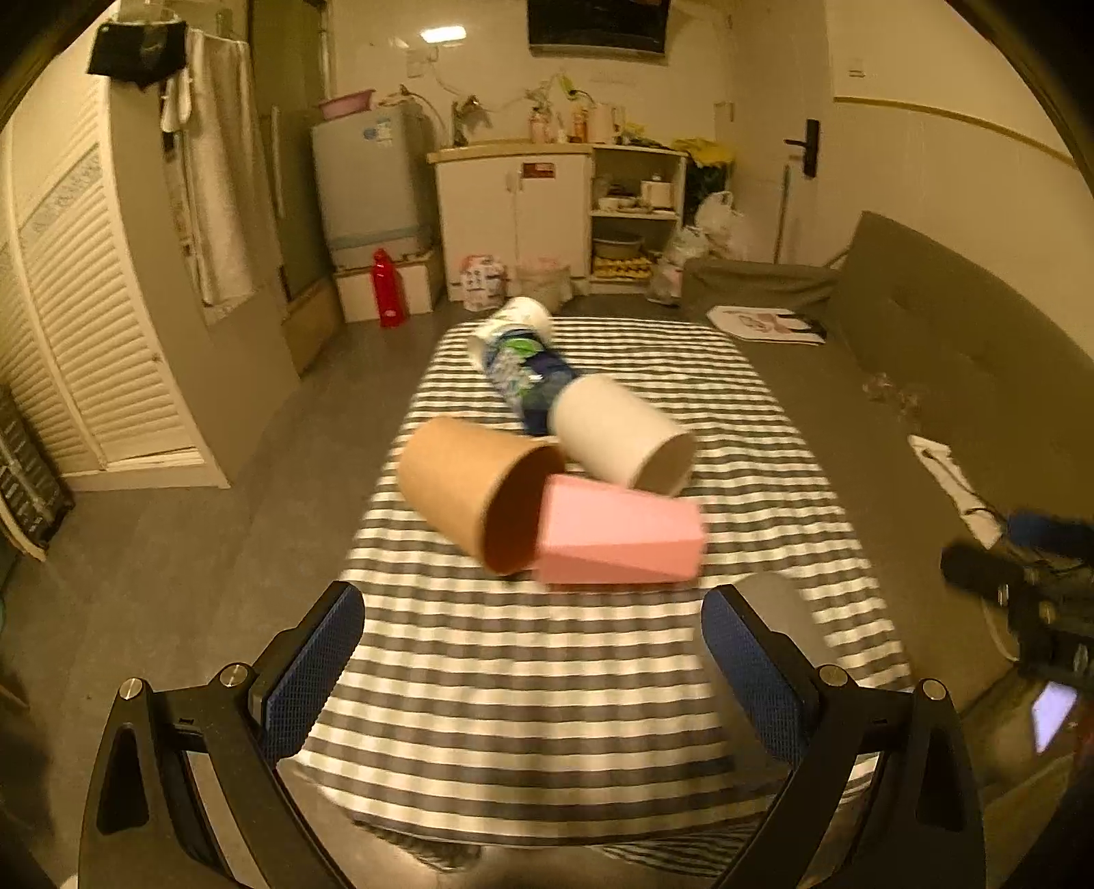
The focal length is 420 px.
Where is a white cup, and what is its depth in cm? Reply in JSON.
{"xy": [624, 442], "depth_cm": 27.4}
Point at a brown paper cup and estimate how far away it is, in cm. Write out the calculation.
Pixel: (472, 479)
Edges: (455, 543), (494, 430)
Apparent size = √((494 - 455)² + (543 - 430)²) = 120 px
Physical size ≈ 7.1 cm
Depth = focal length × physical size / apparent size = 420 × 7.1 / 120 = 24.9 cm
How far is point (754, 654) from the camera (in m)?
0.077
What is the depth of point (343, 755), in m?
0.174
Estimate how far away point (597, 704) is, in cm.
20.1
